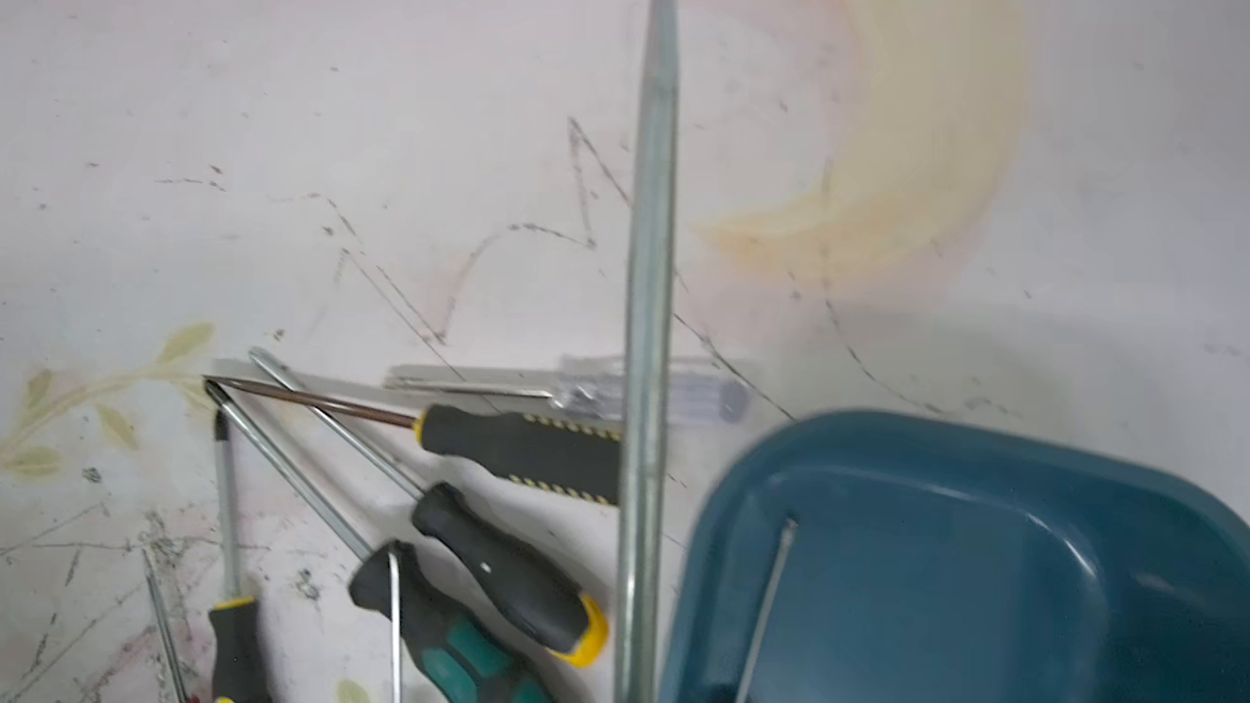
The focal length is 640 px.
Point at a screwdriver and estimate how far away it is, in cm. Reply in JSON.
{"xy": [536, 595], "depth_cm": 23.3}
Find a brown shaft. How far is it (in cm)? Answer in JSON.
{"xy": [245, 385], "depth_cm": 26.6}
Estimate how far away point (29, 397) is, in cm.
28.8
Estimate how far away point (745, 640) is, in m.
0.24
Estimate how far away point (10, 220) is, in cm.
29.2
